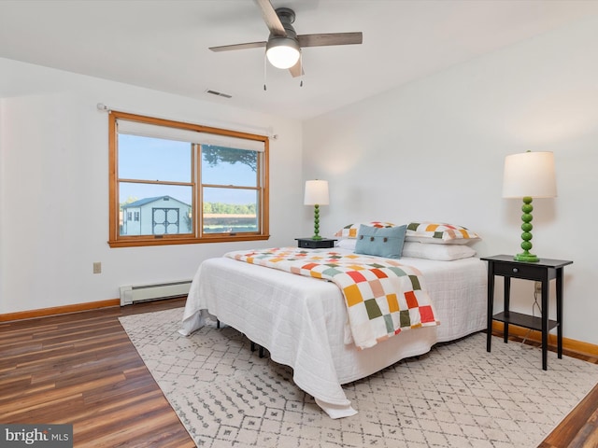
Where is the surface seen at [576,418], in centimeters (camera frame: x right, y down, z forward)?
(136, 96, 159)

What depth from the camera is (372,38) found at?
2.62 m

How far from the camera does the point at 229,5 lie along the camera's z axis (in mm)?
2193

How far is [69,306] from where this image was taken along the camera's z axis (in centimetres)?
335

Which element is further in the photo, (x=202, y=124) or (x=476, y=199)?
(x=202, y=124)

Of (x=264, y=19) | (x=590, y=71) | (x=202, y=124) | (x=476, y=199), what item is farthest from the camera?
(x=202, y=124)

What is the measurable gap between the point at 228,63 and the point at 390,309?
2.64 meters

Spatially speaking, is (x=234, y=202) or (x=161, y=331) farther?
(x=234, y=202)

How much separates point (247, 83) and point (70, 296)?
293 centimetres

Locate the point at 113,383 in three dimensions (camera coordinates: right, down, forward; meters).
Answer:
(-1.10, 0.95, 1.94)

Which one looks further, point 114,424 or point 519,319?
point 519,319

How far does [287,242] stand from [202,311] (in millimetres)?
2291

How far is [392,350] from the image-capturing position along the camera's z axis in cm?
203

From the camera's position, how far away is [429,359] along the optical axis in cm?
227

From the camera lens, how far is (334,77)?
3373mm

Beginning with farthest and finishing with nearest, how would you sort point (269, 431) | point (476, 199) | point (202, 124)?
point (202, 124) → point (476, 199) → point (269, 431)

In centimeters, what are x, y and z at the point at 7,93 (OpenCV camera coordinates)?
(-274, -122, 304)

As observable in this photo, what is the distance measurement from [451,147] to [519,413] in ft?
7.69

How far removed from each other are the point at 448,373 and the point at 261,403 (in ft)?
3.94

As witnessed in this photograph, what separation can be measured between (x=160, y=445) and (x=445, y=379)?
1.61 metres

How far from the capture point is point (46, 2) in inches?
86.4

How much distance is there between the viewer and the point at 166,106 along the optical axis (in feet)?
12.8

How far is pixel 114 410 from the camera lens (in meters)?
1.66
